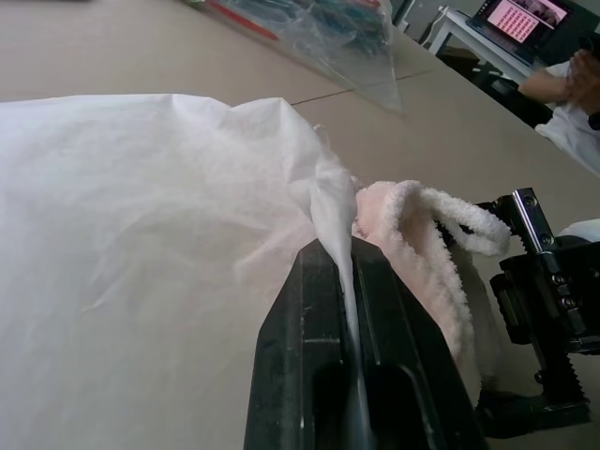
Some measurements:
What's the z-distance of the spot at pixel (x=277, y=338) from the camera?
62 mm
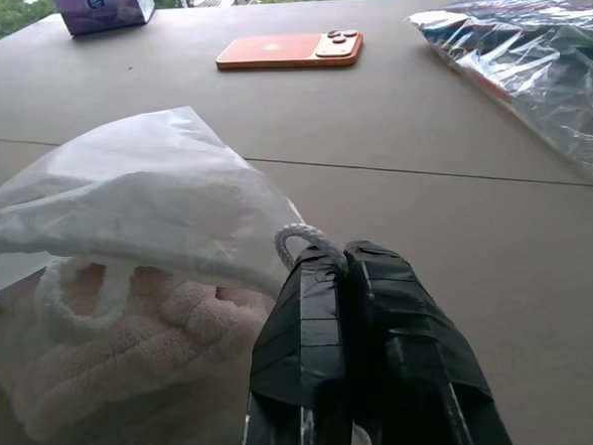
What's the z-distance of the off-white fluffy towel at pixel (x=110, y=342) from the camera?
150 mm
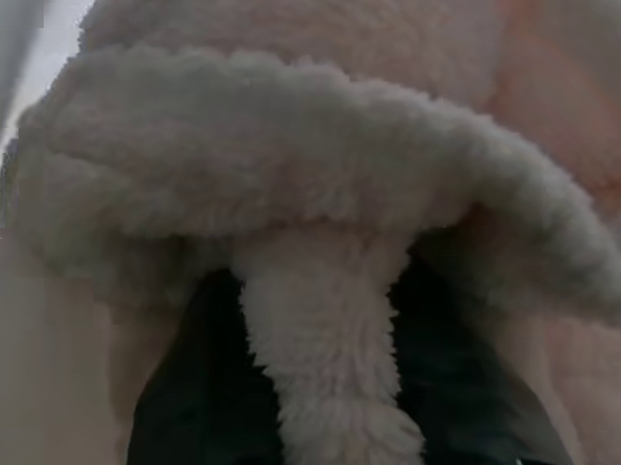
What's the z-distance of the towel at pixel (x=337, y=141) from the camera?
60 mm
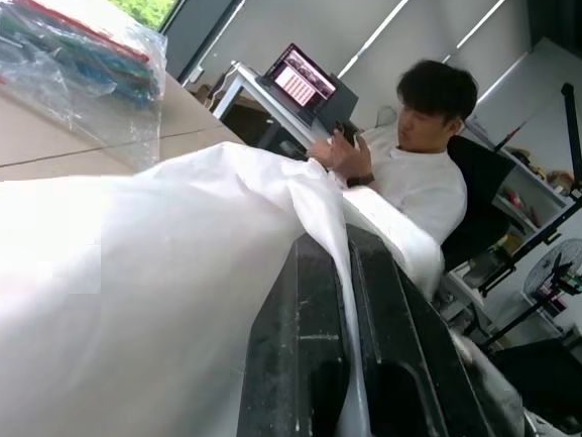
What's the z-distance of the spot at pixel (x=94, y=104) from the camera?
419 mm
